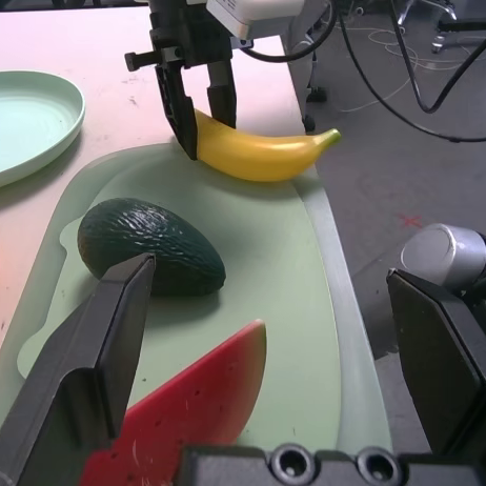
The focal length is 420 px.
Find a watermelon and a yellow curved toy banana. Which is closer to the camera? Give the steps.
Watermelon: at (202, 407), depth ≈ 16.6 cm
Yellow curved toy banana: at (247, 157), depth ≈ 32.9 cm
Comparison: 16.6 < 32.9
Closer to the camera: watermelon
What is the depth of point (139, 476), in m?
0.157
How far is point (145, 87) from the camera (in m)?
0.467
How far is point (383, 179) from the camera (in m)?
1.472
